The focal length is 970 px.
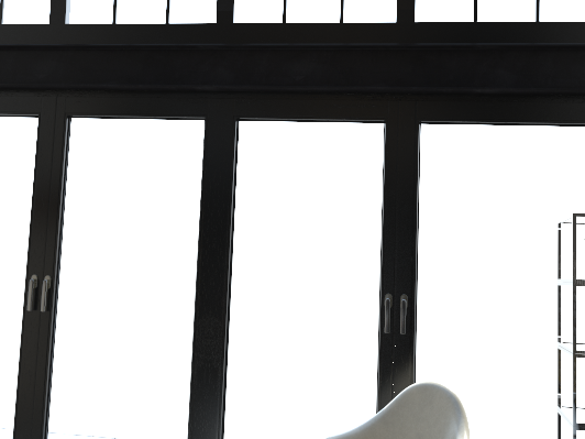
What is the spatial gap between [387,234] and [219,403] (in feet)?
4.19

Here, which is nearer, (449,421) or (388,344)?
(449,421)

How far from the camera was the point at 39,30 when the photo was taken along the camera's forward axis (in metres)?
5.61

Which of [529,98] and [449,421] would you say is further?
[529,98]

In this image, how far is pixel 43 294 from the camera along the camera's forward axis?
5.47m

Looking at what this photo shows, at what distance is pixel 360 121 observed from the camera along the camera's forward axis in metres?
5.34

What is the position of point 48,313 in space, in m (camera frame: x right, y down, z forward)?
(-1.38, 0.53, 5.51)

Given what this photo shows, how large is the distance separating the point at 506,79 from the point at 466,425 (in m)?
1.85

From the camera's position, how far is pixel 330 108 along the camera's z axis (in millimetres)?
5336

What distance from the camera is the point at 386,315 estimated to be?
5.18 meters

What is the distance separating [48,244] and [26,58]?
1098 mm

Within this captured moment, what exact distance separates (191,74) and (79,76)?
0.67 meters

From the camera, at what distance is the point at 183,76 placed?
214 inches

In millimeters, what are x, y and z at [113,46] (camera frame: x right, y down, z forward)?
(-1023, -986, 5459)

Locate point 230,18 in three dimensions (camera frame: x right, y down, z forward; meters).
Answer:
(-0.35, -1.14, 5.44)

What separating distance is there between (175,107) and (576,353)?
254 centimetres

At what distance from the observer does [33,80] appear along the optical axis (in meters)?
5.57

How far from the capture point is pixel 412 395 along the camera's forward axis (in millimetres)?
4595

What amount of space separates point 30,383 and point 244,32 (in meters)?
2.31

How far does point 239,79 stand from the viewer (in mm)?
5385
